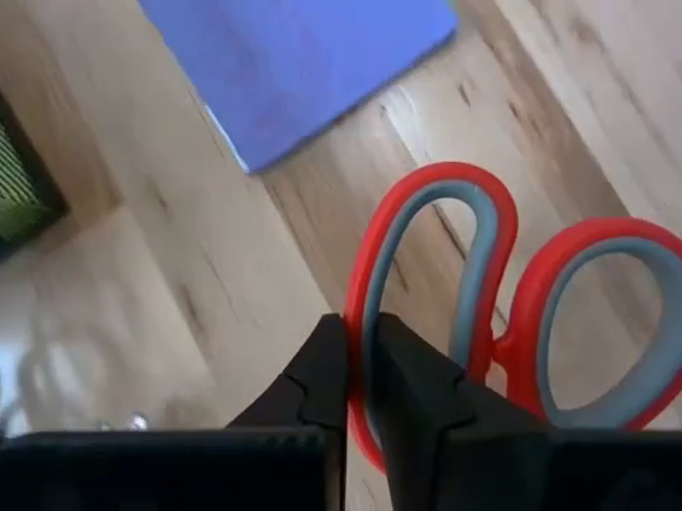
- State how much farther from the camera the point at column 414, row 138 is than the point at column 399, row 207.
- 37 millimeters
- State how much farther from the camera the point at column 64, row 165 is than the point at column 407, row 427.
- 82 millimeters
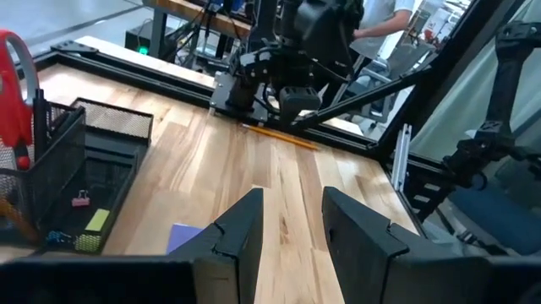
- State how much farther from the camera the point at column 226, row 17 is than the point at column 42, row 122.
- 1317 millimeters
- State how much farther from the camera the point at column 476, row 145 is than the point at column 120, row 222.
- 355 millimeters
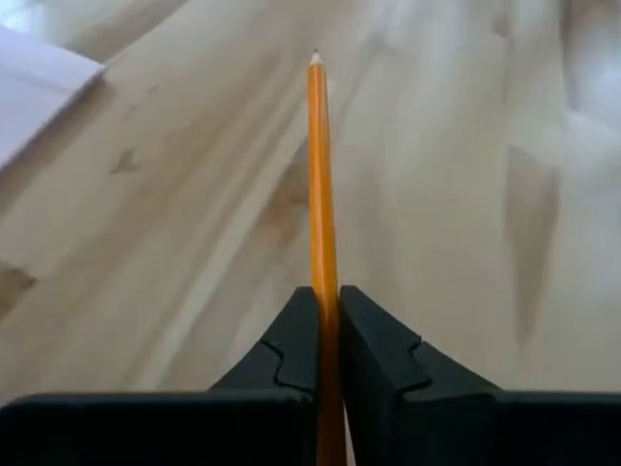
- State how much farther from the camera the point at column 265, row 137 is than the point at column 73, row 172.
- 40 millimeters
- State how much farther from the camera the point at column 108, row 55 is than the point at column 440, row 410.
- 120 millimeters
